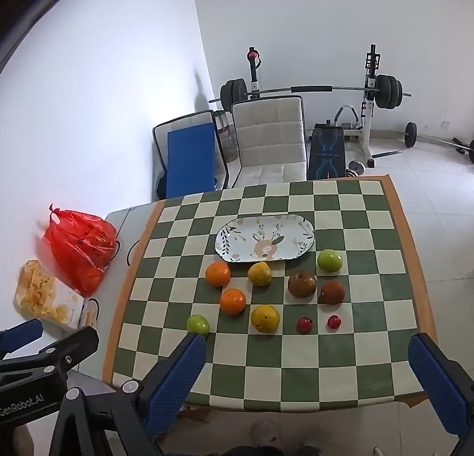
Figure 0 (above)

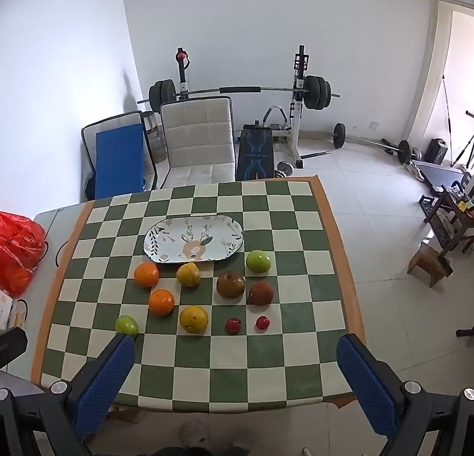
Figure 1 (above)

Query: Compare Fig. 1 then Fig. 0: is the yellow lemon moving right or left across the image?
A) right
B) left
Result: A
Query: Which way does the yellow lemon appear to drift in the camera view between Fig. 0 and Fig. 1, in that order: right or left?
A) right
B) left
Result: B
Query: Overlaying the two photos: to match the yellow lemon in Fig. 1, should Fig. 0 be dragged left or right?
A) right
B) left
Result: B
